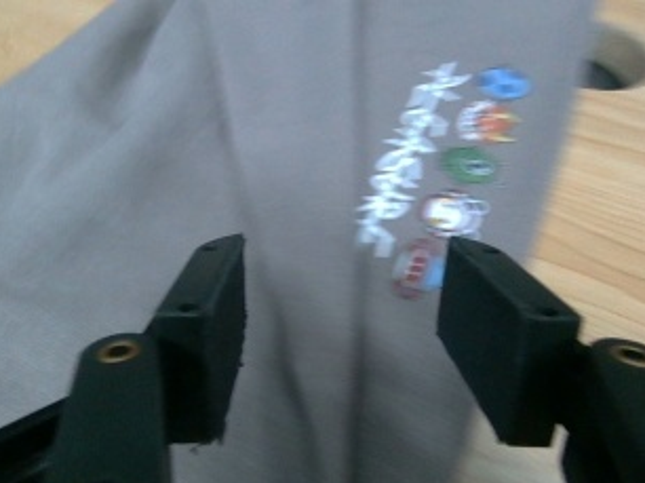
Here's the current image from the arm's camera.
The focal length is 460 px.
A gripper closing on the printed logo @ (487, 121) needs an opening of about 2.2 cm.
